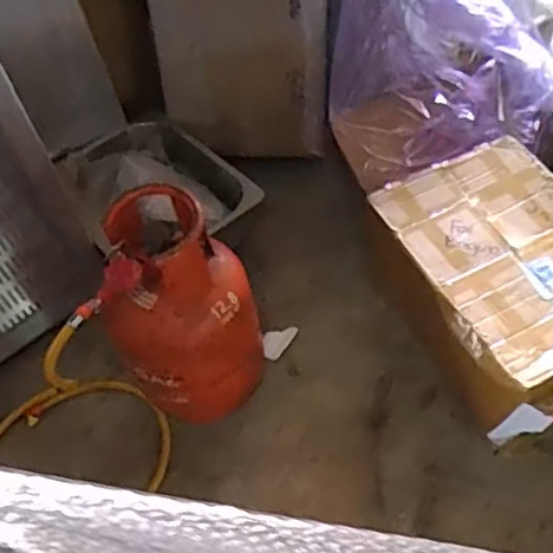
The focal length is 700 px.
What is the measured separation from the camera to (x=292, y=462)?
1.503 metres

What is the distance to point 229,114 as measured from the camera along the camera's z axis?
1.986 m

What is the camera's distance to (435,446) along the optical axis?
149.9 centimetres

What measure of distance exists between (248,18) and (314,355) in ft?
2.932

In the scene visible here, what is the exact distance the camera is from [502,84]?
174.8cm

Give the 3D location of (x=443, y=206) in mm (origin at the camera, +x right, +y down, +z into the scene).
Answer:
(374, -157, 1556)

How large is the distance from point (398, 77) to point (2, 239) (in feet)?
3.347

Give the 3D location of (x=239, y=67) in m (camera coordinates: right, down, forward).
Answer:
(-0.098, -0.559, 1.926)

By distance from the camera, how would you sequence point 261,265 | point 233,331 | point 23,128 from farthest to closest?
point 261,265, point 23,128, point 233,331

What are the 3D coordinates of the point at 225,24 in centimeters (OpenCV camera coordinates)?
(-13.2, -65.8, 188.3)

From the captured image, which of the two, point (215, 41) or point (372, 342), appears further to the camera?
point (215, 41)

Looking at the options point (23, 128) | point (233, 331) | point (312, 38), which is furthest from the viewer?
point (312, 38)

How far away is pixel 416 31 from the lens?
1803mm

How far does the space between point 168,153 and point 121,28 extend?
1.163 feet

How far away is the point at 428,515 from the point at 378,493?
11.3 centimetres

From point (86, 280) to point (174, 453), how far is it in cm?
52.1

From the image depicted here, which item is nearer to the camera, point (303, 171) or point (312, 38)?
point (312, 38)

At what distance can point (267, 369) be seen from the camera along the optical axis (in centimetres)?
163.2

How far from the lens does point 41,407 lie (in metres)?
1.645

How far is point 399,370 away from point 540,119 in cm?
75.8

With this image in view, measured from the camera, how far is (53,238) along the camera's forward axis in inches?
68.16

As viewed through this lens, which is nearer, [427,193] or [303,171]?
[427,193]

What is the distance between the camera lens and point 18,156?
62.88 inches
